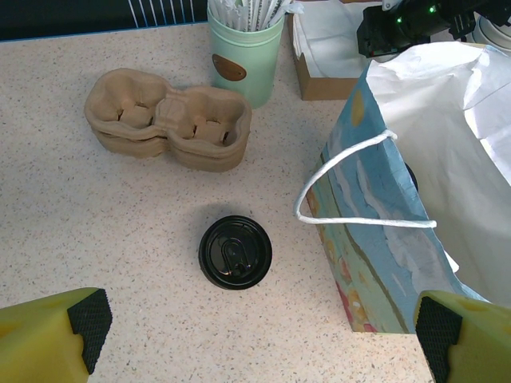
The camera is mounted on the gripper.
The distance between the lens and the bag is 23 cm.
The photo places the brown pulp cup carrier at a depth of 41 cm.
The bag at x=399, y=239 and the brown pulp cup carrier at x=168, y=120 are 31 cm apart.
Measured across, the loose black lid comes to 9 cm.
